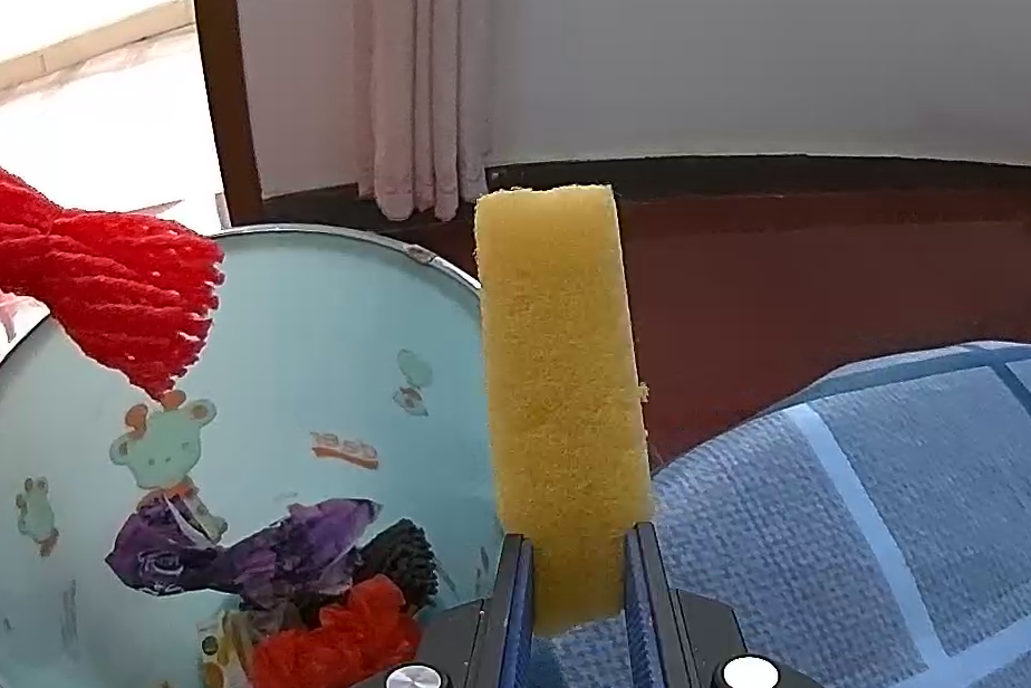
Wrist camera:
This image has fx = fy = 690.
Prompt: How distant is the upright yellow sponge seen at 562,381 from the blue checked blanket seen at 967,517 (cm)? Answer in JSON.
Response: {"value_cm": 14.9}

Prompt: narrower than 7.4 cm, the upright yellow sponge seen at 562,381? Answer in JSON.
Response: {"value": true}

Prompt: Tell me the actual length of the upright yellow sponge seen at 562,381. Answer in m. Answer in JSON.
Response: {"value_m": 0.087}

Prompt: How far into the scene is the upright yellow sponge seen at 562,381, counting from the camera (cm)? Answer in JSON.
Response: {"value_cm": 13.3}

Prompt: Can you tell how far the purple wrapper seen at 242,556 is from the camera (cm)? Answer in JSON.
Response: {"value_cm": 31.1}

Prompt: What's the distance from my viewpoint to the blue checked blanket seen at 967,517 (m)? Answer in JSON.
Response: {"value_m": 0.192}

